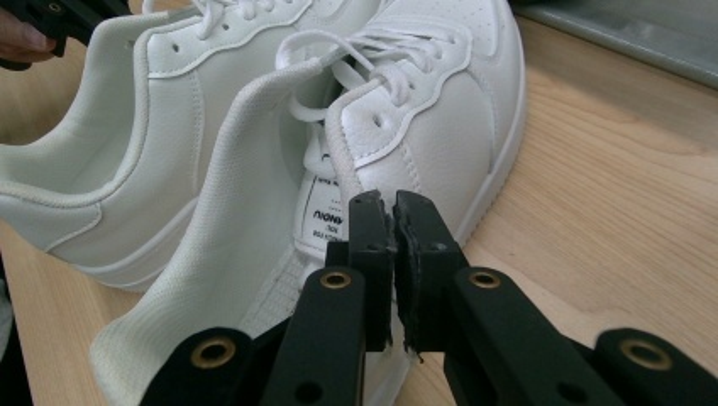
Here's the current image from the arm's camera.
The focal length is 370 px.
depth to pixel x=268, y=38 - 202 mm
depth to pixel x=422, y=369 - 167 mm
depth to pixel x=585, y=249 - 176 mm
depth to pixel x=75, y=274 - 245 mm
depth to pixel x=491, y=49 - 176 mm
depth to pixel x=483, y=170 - 166 mm
